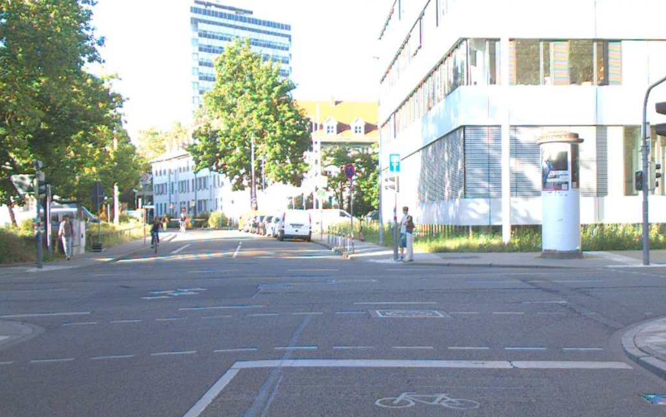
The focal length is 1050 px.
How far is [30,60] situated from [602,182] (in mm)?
24808

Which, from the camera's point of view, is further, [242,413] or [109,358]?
[109,358]

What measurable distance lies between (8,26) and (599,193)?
84.2 feet

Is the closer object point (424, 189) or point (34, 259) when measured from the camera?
point (34, 259)

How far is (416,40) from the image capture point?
65374mm

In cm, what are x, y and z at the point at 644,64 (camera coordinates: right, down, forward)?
(1426, -630, 4707)

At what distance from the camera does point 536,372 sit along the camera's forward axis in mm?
10598

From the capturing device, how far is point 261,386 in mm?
9787

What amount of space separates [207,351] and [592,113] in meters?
37.2

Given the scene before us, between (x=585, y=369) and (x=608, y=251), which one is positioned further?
(x=608, y=251)

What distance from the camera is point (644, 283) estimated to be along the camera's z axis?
22253mm

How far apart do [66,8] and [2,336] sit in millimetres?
20231

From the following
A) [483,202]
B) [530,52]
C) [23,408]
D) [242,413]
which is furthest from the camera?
[530,52]

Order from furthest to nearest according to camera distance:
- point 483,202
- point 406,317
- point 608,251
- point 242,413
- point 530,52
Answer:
point 530,52
point 483,202
point 608,251
point 406,317
point 242,413

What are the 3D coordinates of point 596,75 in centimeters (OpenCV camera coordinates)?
(1205, -581, 4719)

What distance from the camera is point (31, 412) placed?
918 centimetres

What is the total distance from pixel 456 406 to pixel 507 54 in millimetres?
35569

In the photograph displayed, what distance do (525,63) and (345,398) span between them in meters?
44.5

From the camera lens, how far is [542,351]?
1207 cm

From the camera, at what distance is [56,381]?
1087 cm

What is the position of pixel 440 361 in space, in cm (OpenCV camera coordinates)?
(117, 158, 1130)

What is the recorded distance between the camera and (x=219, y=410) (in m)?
8.70

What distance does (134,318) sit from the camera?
1707 centimetres
